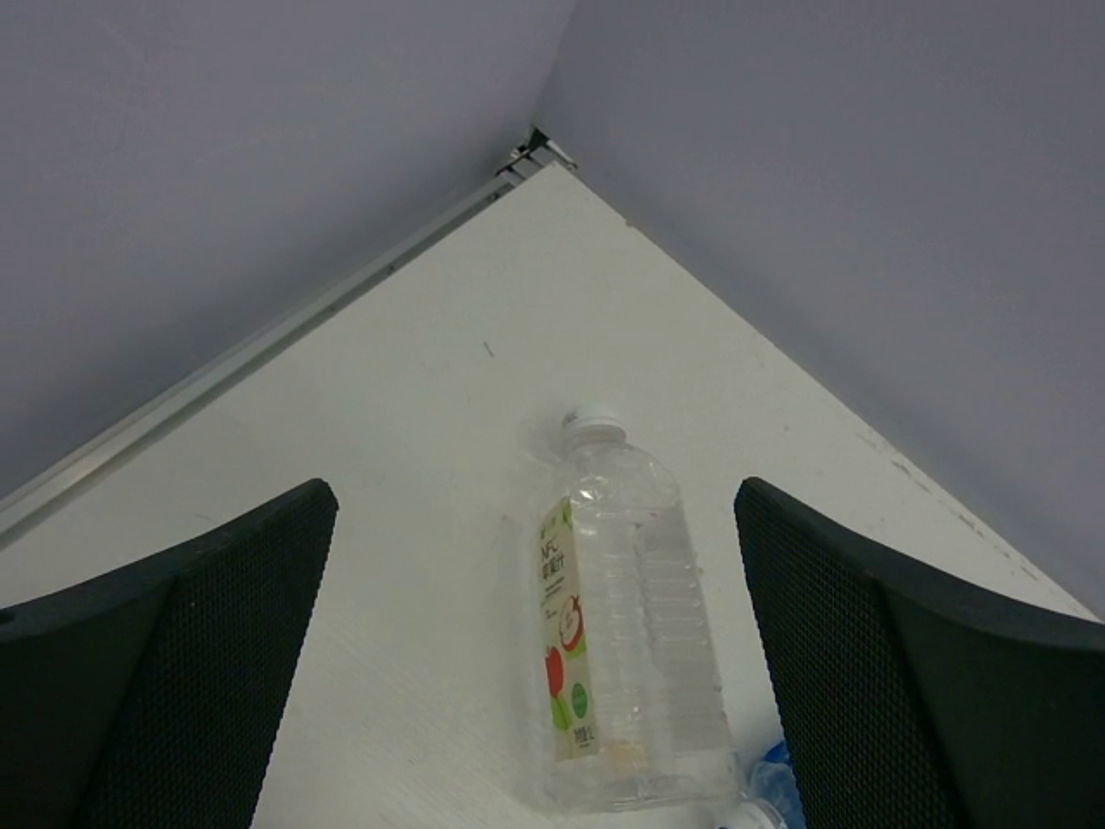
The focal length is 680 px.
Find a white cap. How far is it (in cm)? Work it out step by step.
Position in the image: (589, 415)
Endpoints: (561, 422), (618, 418)
Size in pixels = sqrt((618 - 561)**2 + (422 - 418)**2) = 57 px
True size ~ 3.7 cm
Distance = focal length * true size / size in pixels = 680 * 3.7 / 57 = 44.1 cm
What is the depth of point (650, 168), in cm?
60.9
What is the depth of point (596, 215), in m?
0.61
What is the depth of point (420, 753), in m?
0.35
